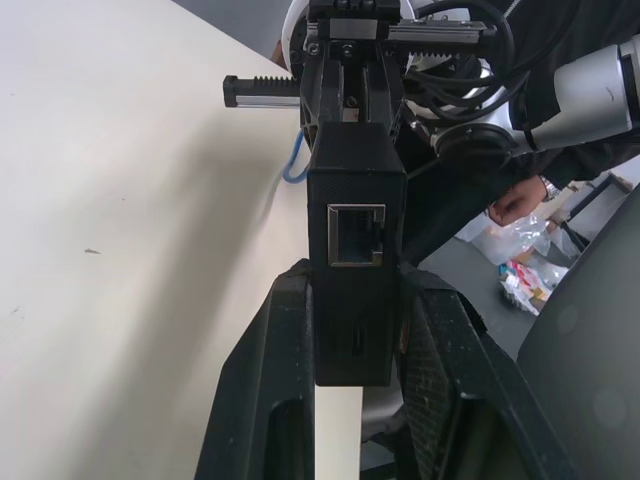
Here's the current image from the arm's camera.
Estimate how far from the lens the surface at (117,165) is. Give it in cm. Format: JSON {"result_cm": 27.3}
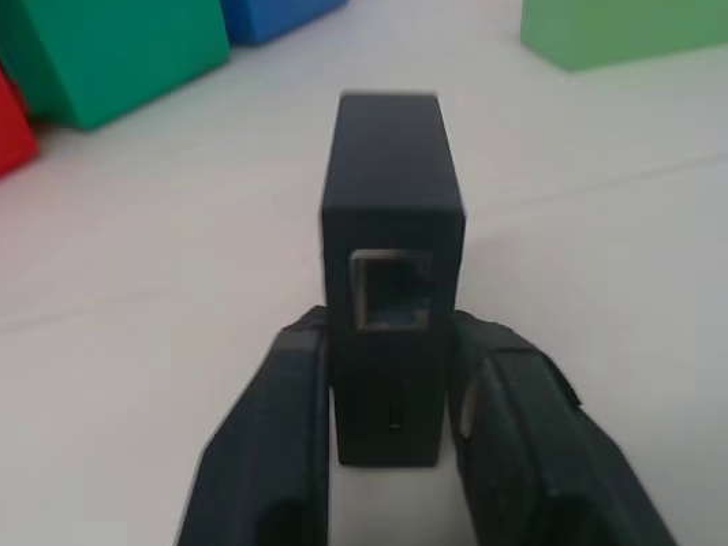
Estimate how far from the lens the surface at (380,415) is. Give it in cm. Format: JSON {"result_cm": 9.1}
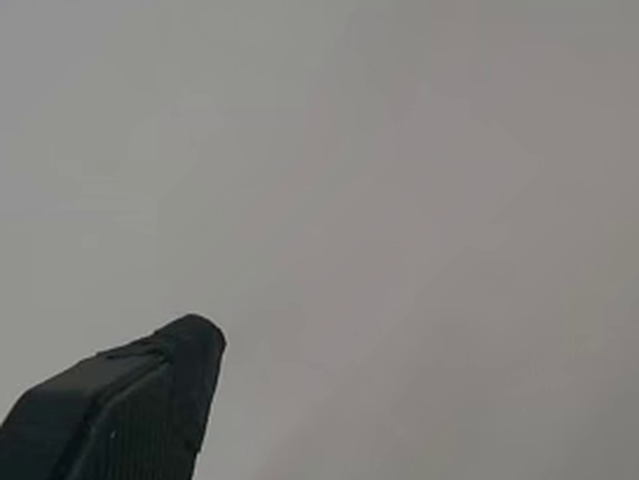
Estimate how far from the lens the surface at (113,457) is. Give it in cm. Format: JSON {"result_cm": 7.6}
